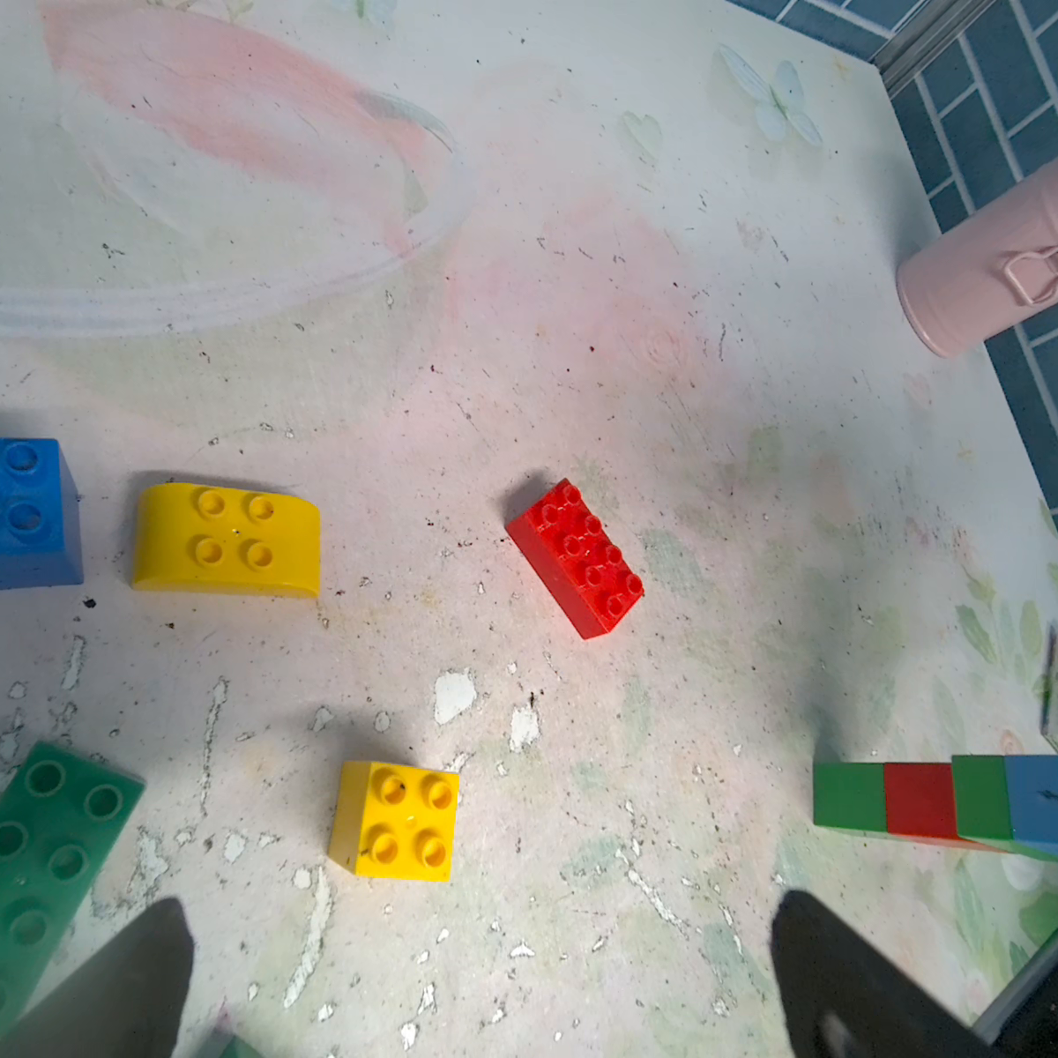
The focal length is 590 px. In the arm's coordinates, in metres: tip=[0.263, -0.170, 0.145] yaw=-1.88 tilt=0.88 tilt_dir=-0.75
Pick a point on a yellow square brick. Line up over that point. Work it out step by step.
Yellow square brick: at (397, 806)
Where the gripper would land: (308, 827)
Error right in the picture ≈ 0.019 m
Error up in the picture ≈ 0.008 m
Picture right, in the arm's axes = (cos(yaw), sin(yaw)) = (cos(-1.88), sin(-1.88)) = (-0.304, -0.953)
Picture up, in the arm's axes = (-sin(yaw), cos(yaw)) = (0.953, -0.304)
Move = error right * picture right + error up * picture up = 0.019 * (-0.304, -0.953) + 0.008 * (0.953, -0.304) = (0.002, -0.021) m
Goal = tip + move = (0.263, -0.170) + (0.002, -0.021) = (0.265, -0.191) m
Length of the move = sqrt(0.002^2 + (-0.021)^2) = 0.021 m
Lined up before the move (within 0.02 m)? 0.021 >= 0.02, so no
